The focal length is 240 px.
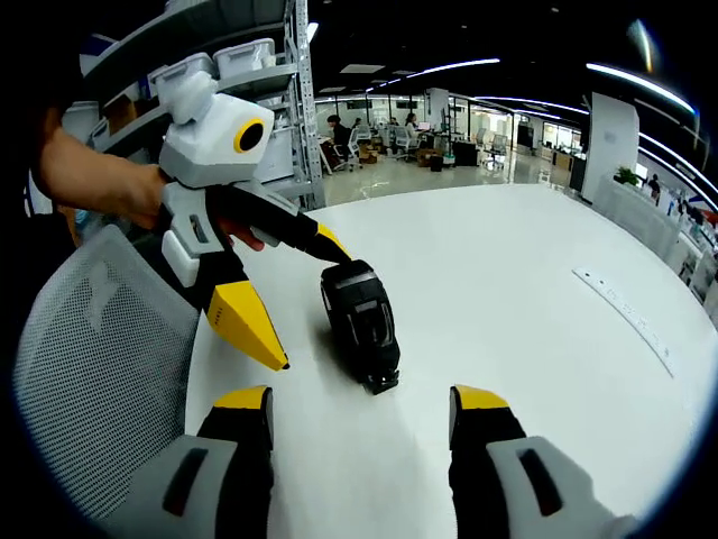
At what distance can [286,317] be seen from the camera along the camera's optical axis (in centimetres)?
27.2

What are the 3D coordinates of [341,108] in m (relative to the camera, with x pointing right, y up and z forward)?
(-0.549, 4.235, 4.862)

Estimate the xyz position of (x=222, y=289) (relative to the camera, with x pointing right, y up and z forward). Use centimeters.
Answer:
(-6.9, -0.6, 10.2)

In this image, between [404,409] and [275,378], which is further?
[275,378]

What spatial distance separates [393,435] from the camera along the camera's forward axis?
6.15 inches

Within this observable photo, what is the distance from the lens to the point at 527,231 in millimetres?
409

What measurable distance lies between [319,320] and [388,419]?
5.39 inches

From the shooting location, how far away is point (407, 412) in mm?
171

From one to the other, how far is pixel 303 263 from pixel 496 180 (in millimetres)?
4397

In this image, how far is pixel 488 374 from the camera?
0.189m

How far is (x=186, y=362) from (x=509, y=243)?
1.804 ft

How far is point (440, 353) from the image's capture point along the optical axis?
0.709ft

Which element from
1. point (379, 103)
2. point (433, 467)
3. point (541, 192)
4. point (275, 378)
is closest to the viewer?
point (433, 467)

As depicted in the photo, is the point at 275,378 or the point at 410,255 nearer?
the point at 275,378

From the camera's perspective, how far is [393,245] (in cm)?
38.8

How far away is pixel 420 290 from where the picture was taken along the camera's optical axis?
294mm

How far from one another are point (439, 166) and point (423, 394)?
4822 mm

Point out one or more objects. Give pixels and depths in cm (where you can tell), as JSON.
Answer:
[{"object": "grey mesh chair", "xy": [91, 372]}, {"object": "tape measure", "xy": [361, 320], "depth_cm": 17.5}]
